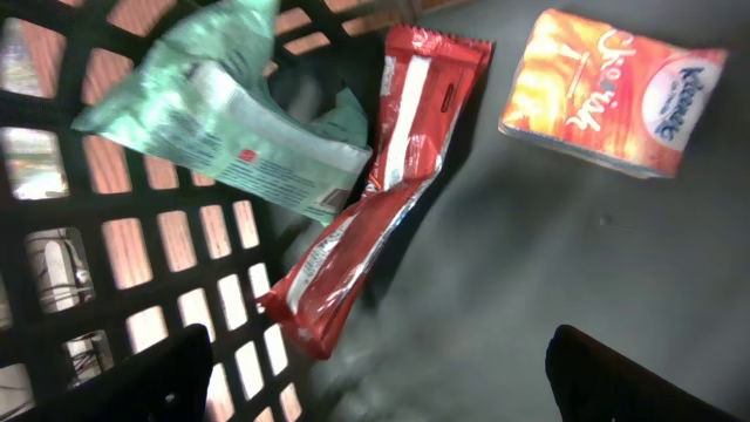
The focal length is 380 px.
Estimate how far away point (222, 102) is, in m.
0.128
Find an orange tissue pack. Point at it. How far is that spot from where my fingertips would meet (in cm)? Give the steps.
Where the fingertips would meet: at (374, 346), depth ≈ 9.5 cm
Orange tissue pack: at (614, 94), depth ≈ 15.4 cm
Forward = object depth - fingertip depth = 15.4 - 9.5 = 5.9 cm
Right of the fingertips ≈ 9.8 cm
Down from the fingertips ≈ -8.2 cm
Distance = sqrt(forward^2 + right^2 + down^2) = sqrt(5.9^2 + 9.8^2 + (-8.2)^2) = 14.1 cm
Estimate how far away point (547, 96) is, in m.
0.161
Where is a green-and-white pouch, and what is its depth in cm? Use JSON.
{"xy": [234, 117], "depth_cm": 13.1}
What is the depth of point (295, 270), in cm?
19.5
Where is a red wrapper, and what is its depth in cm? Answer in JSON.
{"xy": [375, 199], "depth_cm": 18.4}
